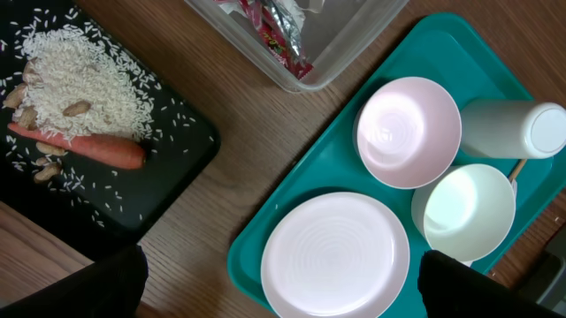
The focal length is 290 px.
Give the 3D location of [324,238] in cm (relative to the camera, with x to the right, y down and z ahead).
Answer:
(5.0, 9.8, 35.9)

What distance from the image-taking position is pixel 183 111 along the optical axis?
0.31 metres

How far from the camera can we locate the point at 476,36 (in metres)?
0.33

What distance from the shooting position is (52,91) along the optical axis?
0.28m

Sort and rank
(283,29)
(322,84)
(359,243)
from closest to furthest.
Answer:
(322,84) < (283,29) < (359,243)

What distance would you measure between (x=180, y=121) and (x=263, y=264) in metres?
0.19

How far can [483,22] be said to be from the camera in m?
0.35

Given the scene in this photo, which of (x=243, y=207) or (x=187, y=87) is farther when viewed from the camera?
(x=243, y=207)

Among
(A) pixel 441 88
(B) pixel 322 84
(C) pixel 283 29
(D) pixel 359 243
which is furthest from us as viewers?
(D) pixel 359 243

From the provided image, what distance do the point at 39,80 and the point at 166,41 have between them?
127 millimetres

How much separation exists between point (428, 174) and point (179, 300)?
0.33 meters

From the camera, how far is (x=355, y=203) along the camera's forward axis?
0.35 metres

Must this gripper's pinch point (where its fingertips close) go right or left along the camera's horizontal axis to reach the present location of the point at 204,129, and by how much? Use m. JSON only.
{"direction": "left", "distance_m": 0.087}

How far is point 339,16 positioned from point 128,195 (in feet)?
1.02

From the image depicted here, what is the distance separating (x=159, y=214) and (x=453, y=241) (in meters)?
0.37

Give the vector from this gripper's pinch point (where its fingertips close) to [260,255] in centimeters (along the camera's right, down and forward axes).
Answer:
(-2.8, 8.4, 25.8)

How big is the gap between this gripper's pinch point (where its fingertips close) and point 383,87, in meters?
0.25

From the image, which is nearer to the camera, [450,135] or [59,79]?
[59,79]

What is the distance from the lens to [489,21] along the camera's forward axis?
353 mm

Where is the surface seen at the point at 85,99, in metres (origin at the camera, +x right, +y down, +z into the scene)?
(-0.199, -0.061, 0.285)

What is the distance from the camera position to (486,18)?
1.156 feet

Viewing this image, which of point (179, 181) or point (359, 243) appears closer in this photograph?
point (179, 181)

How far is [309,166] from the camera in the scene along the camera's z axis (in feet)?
1.12

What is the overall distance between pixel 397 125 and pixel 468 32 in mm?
136

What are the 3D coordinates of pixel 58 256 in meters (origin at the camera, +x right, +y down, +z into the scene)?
(-0.255, 0.109, 0.321)

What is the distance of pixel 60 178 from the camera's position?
30.5 cm

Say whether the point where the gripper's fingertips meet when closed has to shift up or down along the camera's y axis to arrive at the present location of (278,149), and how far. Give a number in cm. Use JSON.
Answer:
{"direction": "up", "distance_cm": 4.6}
